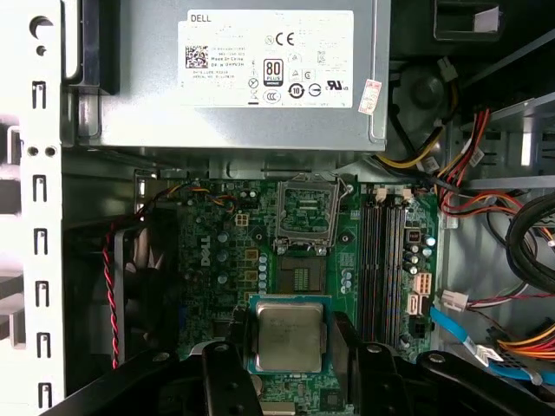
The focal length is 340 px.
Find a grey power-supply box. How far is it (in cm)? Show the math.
Pixel: (235, 78)
Opposite edges: (120, 71), (386, 76)
Span in pixels = sqrt((386 - 120)^2 + (76 - 71)^2) = 266 px
True span: about 11.9 cm
Depth = focal length * true span / span in pixels = 340 * 11.9 / 266 = 15.2 cm
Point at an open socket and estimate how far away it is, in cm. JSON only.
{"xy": [299, 276], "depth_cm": 30.0}
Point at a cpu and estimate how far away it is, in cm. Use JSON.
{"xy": [288, 336], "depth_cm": 15.6}
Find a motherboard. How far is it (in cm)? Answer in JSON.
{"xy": [226, 261], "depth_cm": 30.1}
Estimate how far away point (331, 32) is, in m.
0.15
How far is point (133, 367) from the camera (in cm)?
9.4
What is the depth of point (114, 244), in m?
0.16
